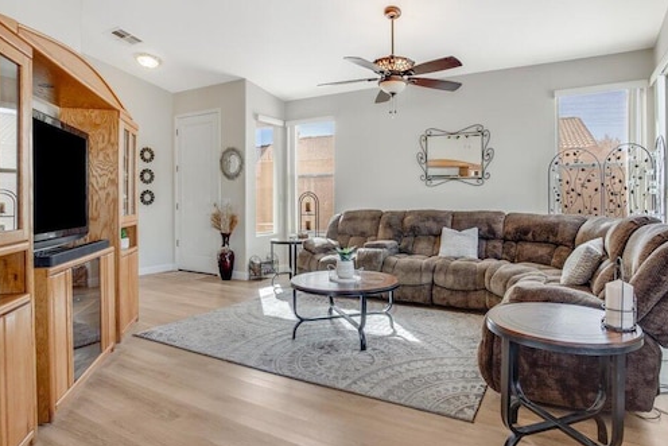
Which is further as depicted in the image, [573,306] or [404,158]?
[404,158]

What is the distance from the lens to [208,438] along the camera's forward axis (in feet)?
6.79

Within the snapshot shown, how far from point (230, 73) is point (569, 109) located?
447 centimetres

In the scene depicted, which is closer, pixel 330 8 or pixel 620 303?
pixel 620 303

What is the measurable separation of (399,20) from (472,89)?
1.67m

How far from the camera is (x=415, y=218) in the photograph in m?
5.10

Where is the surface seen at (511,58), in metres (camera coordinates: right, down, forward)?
(2.13, -1.97, 4.54)

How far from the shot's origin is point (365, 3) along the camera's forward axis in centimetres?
364

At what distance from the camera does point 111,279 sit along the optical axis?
320 centimetres

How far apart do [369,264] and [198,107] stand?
3.86m

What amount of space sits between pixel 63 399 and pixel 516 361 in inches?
97.3

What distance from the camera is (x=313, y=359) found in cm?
298

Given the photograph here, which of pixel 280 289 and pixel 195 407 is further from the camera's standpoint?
pixel 280 289

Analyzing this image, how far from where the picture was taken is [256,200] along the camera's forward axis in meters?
6.21

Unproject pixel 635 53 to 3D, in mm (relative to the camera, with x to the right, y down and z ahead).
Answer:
(3336, -1878, 4103)

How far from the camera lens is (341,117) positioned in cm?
610

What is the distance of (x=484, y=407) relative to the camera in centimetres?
226

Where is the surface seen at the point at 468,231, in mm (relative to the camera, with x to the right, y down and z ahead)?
(1613, 92, 4685)

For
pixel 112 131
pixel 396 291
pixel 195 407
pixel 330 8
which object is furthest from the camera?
pixel 396 291

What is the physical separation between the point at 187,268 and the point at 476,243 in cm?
452

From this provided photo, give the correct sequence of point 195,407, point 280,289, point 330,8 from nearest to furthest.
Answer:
point 195,407, point 330,8, point 280,289

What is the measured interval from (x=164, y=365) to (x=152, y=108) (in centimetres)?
465

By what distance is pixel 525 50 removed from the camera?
170 inches
